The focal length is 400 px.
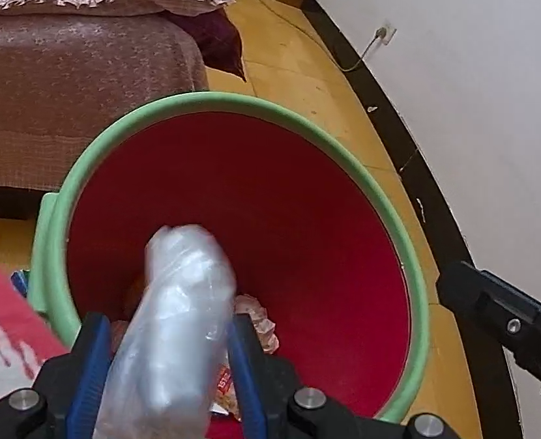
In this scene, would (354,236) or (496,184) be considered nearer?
(354,236)

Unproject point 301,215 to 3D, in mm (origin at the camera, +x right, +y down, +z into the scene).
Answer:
(27, -4, 347)

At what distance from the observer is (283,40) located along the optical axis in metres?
1.730

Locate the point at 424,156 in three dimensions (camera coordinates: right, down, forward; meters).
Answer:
(0.526, -0.206, 1.277)

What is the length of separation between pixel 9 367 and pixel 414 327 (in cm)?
23.3

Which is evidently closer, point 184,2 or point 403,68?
point 184,2

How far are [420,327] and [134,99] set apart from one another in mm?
487

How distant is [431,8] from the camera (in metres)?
1.220

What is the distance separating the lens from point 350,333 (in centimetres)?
31.6

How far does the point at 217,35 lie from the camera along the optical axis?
0.590 meters

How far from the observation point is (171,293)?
0.111 m

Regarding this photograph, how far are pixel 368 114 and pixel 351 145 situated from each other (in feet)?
0.914

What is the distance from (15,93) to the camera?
18.44 inches

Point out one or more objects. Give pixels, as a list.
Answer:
- crumpled clear plastic bag [180, 338]

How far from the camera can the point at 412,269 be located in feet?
0.902

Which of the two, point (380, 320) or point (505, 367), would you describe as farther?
point (505, 367)

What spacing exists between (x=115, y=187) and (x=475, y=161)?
1111 millimetres

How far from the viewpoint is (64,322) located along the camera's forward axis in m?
0.153
